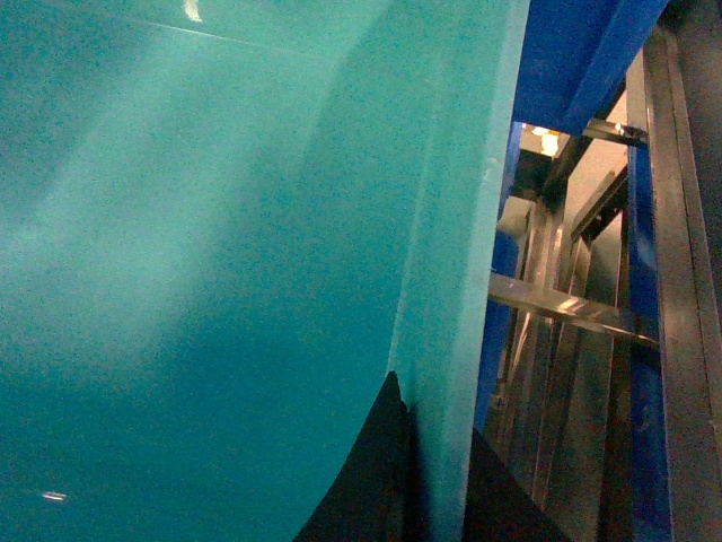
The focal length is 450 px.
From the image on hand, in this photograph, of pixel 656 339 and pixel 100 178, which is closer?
pixel 100 178

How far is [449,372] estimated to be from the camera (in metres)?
0.073

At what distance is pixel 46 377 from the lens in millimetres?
165

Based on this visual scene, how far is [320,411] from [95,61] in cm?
18.8

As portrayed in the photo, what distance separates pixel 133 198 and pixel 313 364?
0.104 metres

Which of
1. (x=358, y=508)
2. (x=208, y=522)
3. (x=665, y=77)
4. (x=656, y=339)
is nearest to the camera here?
(x=358, y=508)

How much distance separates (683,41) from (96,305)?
60.2 centimetres

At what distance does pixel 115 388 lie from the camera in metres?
0.165

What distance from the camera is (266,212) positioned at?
0.187 meters

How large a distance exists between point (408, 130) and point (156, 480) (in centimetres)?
16.4

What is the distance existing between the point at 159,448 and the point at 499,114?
0.152 metres

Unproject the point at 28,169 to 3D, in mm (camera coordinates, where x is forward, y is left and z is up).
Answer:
(191, 144, 47)

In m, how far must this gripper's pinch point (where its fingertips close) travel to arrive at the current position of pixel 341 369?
0.068

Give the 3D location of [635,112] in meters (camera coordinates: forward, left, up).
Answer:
(0.462, -0.273, 0.172)

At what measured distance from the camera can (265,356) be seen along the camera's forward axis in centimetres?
16.9

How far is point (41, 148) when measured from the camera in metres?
0.195

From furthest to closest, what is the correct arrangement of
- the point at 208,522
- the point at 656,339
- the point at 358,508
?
the point at 656,339 > the point at 208,522 > the point at 358,508

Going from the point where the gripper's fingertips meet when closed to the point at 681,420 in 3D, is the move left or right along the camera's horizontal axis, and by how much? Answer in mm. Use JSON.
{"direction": "right", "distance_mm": 180}

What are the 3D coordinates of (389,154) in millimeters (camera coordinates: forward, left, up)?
(191, -9, 53)

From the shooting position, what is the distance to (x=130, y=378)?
166 millimetres

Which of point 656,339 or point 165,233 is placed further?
point 656,339

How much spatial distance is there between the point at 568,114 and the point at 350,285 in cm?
33.0

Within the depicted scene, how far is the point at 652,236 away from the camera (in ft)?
1.251

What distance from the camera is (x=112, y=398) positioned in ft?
0.537

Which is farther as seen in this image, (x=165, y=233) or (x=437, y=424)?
(x=165, y=233)

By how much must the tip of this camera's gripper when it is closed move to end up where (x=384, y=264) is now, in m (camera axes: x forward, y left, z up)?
(0.076, 0.003, 0.029)

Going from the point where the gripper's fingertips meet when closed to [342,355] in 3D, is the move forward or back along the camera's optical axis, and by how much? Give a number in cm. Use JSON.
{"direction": "forward", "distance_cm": 6.7}
